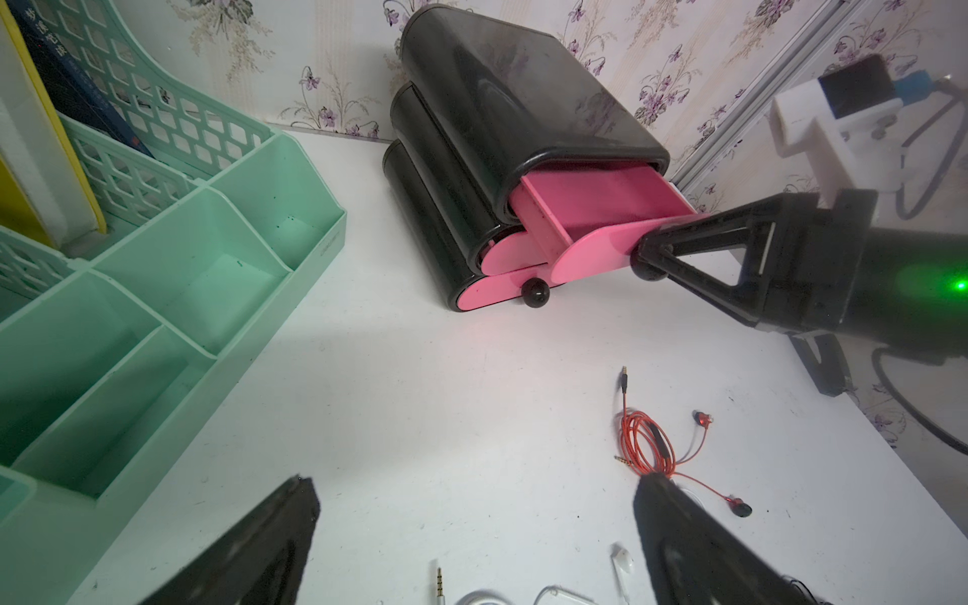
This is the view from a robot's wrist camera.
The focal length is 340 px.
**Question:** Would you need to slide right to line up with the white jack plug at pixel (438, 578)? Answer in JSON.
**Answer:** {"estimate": false}

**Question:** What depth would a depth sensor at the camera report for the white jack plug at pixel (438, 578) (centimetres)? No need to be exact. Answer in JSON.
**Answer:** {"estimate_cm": 23}

